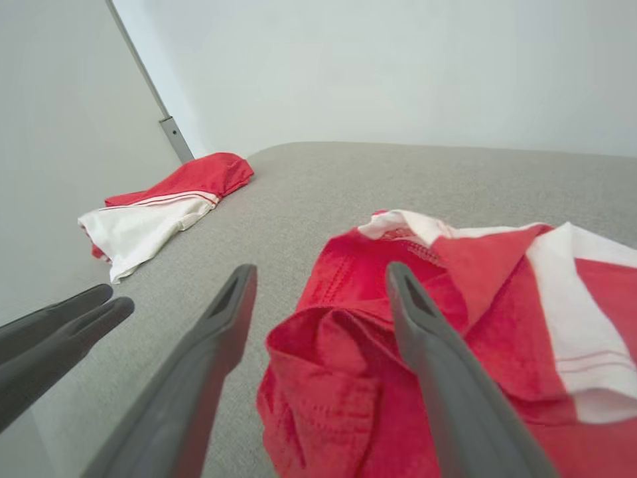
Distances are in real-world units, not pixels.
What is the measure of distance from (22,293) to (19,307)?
41 mm

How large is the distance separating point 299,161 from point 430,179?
209mm

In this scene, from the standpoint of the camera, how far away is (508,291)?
15.2 cm

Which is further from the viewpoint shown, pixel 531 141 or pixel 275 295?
pixel 531 141

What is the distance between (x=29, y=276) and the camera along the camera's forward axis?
2.889 feet

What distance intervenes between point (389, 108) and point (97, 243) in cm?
51.1

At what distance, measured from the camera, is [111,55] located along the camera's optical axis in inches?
36.13

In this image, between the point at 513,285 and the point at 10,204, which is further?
the point at 10,204

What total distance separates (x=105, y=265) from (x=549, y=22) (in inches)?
24.98

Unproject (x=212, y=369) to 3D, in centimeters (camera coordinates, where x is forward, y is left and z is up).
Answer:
(7.3, 2.4, -3.0)

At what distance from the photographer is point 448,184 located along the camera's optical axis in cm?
30.3

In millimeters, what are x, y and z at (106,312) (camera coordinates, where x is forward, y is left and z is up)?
(166, 108, -37)

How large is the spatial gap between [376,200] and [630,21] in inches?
14.30

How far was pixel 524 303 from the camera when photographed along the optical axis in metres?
0.146

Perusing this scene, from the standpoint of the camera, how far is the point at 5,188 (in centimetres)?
81.7

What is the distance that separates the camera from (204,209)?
16.42 inches

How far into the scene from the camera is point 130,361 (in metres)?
0.260

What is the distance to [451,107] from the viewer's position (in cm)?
53.4

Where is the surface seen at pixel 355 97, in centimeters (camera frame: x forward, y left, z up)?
(64.8, -7.3, 27.3)

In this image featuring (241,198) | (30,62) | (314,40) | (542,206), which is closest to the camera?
(542,206)

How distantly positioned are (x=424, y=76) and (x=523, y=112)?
0.164m

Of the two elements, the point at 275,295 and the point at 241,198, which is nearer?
the point at 275,295

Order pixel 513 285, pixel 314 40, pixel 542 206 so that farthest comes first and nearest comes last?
pixel 314 40 > pixel 542 206 > pixel 513 285
